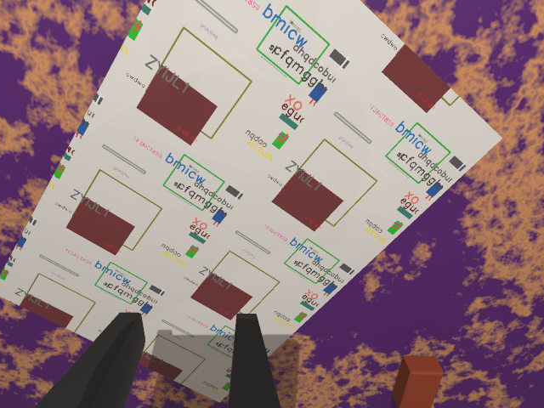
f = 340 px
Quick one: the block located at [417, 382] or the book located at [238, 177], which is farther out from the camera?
The block
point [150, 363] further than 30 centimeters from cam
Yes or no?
No
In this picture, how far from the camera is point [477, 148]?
15.6 centimeters
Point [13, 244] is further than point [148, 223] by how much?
4.0 centimeters
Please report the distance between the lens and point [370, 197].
16.5 centimeters
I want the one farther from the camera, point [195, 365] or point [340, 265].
Point [195, 365]
